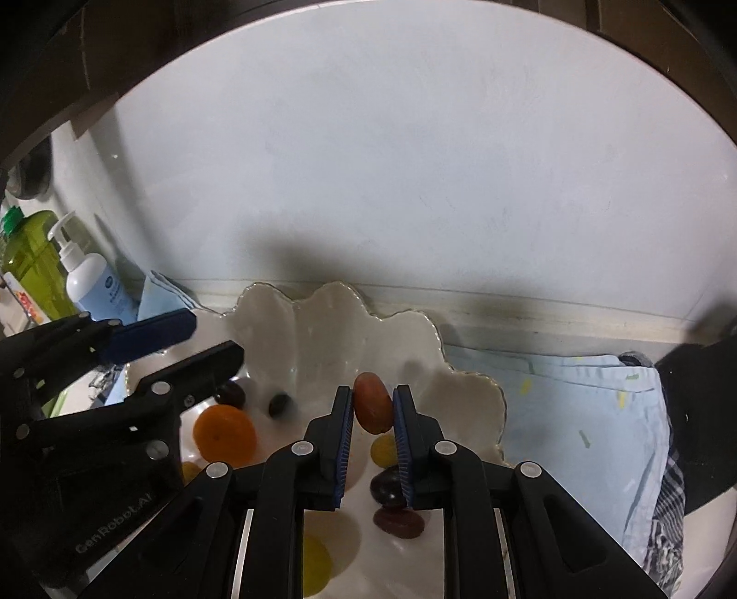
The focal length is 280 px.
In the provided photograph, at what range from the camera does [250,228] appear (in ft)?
0.595

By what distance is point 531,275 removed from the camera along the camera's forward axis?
0.571ft

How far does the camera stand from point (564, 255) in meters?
0.154

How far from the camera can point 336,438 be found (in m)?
0.085

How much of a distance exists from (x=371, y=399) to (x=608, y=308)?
21.3cm

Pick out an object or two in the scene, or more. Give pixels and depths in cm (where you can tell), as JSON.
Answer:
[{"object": "blurred dark grape", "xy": [279, 405], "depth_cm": 20.3}, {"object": "white scalloped plate", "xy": [299, 322], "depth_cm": 20.5}, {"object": "white pump bottle", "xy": [87, 281]}, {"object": "green bottle", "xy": [32, 262]}, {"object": "light blue cloth", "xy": [576, 414], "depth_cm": 17.2}, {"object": "red oval cherry tomato", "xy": [373, 408], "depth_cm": 11.8}]

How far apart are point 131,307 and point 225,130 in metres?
0.240

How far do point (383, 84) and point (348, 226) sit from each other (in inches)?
3.55

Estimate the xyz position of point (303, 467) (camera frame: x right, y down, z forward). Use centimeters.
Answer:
(-2.0, 4.3, 7.2)

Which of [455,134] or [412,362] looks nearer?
[455,134]

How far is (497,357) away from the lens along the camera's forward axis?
218 millimetres

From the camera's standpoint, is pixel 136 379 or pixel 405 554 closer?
pixel 405 554

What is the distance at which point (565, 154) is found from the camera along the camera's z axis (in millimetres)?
105

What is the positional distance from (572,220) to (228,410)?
0.255 meters

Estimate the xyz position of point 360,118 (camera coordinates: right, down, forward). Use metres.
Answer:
(-0.006, -0.098, 0.115)

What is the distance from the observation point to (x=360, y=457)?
17.7cm

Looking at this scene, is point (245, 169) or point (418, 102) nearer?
point (418, 102)

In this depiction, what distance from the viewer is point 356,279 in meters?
0.208
